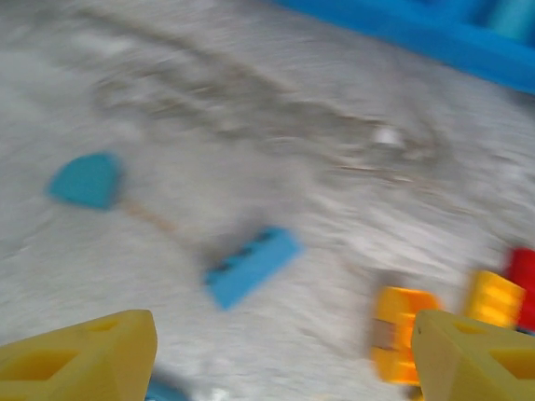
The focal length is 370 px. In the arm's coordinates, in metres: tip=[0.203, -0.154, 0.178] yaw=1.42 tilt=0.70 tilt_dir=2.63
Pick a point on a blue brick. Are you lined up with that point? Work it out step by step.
Blue brick: pixel (251, 265)
Going straight down, the gripper lands at: (219, 293)
Offset right in the picture ≈ 0.019 m
Offset up in the picture ≈ 0.016 m
Picture right, in the arm's axes = (cos(yaw), sin(yaw)) = (cos(1.42), sin(1.42)) = (0.150, 0.989)
Picture up, in the arm's axes = (-sin(yaw), cos(yaw)) = (-0.989, 0.150)
Move = offset right × picture right + offset up × picture up = 0.019 × (0.150, 0.989) + 0.016 × (-0.989, 0.150) = (-0.013, 0.021) m
New position = tip + move = (0.203, -0.154) + (-0.013, 0.021) = (0.190, -0.133) m
Length of the move = √((-0.013)² + 0.021²) = 0.025 m
Lined up (within 0.02 m)? 0.025 ≥ 0.02, so no
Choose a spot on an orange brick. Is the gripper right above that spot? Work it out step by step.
Orange brick: pixel (400, 341)
Going straight down, the gripper lands at: (219, 293)
Offset right in the picture ≈ 0.117 m
Offset up in the picture ≈ -0.033 m
Picture right, in the arm's axes = (cos(yaw), sin(yaw)) = (cos(1.42), sin(1.42)) = (0.150, 0.989)
Picture up, in the arm's axes = (-sin(yaw), cos(yaw)) = (-0.989, 0.150)
Move = offset right × picture right + offset up × picture up = 0.117 × (0.150, 0.989) + (-0.033) × (-0.989, 0.150) = (0.050, 0.111) m
New position = tip + move = (0.203, -0.154) + (0.050, 0.111) = (0.253, -0.043) m
Length of the move = √(0.050² + 0.111²) = 0.122 m
Lined up (within 0.02 m)? 0.122 ≥ 0.02, so no
